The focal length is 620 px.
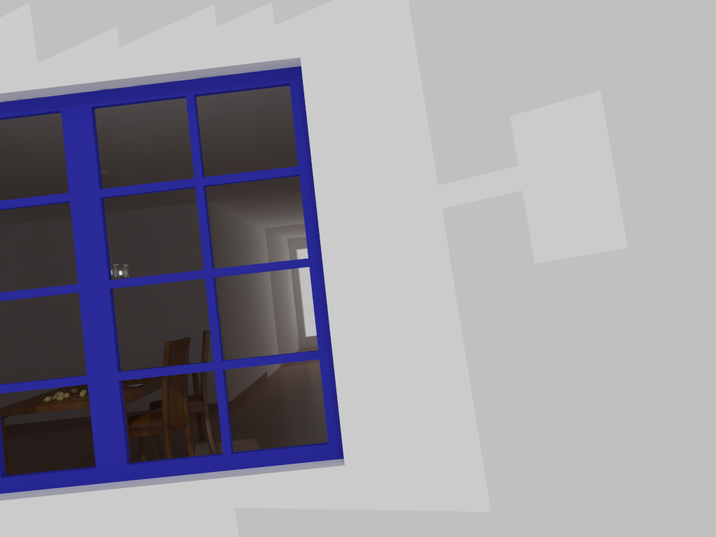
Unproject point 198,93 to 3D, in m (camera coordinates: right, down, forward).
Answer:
(-0.58, -0.64, 2.27)

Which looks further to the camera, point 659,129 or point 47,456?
point 47,456

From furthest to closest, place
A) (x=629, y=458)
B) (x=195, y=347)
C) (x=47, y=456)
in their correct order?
(x=195, y=347) → (x=47, y=456) → (x=629, y=458)

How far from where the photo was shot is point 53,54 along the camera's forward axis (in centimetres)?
220

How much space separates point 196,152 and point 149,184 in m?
0.21

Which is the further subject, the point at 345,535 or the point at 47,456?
the point at 47,456

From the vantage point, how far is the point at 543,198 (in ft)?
7.02

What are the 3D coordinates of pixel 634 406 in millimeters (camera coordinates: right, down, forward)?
(945, 472, 2118)

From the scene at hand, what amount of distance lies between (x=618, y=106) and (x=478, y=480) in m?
1.37

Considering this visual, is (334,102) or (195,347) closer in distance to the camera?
(334,102)

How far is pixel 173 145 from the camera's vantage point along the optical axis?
15.1 feet

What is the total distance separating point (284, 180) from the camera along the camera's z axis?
6540mm

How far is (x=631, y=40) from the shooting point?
214 cm

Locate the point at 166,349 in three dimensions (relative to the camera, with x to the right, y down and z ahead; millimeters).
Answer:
(-1388, 584, 4484)

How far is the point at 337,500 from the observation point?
2140mm

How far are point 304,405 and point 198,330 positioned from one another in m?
1.56

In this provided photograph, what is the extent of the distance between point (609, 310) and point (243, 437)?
14.6 ft

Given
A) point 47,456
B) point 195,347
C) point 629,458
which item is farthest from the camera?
point 195,347

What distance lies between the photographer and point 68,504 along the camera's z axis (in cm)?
217

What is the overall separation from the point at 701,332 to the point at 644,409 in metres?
0.33

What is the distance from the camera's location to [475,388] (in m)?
2.14

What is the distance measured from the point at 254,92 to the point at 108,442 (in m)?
2.16

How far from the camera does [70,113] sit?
228 cm
